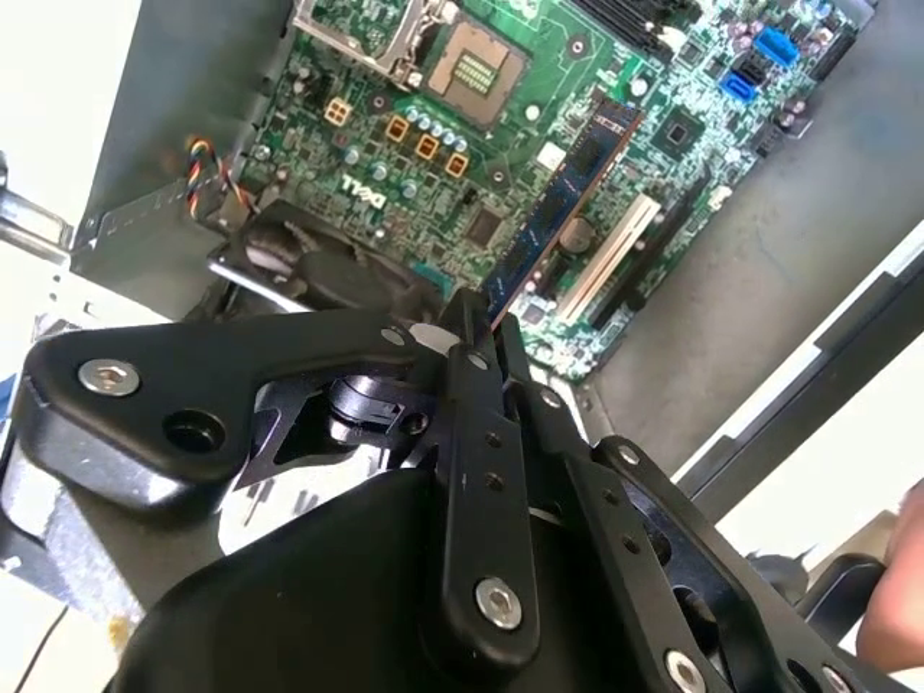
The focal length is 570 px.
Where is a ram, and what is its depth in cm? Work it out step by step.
Position in the image: (565, 202)
Edge pixels: (488, 315), (623, 107)
Span in the image = √((623 − 488)² + (315 − 107)²) = 248 px
True span ≈ 6.1 cm
Distance from the camera = focal length × true span / span in the image = 570 × 6.1 / 248 = 14.0 cm
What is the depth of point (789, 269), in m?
0.26
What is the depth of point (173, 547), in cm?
6.6
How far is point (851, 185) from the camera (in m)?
0.25
